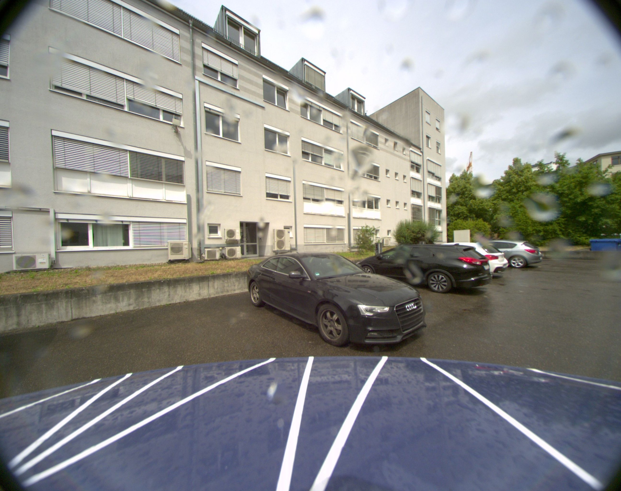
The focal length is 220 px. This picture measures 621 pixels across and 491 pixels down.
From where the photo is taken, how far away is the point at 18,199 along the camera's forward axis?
7.54 meters

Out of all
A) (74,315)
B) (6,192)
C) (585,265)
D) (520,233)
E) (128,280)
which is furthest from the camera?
(520,233)

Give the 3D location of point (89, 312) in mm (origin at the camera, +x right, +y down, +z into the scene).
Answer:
(-4875, 1408, 4779)

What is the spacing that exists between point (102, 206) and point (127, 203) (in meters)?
0.80

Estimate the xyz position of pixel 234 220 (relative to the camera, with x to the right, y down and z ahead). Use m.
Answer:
(-4.32, -1.53, 12.23)

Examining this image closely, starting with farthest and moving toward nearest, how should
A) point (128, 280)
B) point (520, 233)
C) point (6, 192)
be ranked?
point (520, 233), point (6, 192), point (128, 280)

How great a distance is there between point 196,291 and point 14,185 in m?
7.85

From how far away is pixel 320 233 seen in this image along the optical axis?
53.4 feet

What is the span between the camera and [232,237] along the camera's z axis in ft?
38.3

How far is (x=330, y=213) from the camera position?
55.9 feet

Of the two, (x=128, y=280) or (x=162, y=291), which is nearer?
(x=162, y=291)

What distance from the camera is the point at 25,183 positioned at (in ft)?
25.1

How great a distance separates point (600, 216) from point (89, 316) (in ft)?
107

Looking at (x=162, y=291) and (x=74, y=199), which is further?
(x=74, y=199)

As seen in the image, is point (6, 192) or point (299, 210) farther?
point (299, 210)

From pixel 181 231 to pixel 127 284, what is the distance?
5494 millimetres

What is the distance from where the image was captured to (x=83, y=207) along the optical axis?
28.1ft

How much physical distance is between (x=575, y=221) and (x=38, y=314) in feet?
109

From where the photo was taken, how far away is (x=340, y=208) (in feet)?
58.2

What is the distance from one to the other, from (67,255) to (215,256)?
521cm

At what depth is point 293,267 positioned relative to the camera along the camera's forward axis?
4.49m

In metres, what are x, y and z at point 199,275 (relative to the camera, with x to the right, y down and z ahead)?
(-3.77, 0.91, 7.34)

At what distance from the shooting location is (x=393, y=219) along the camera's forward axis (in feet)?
73.6
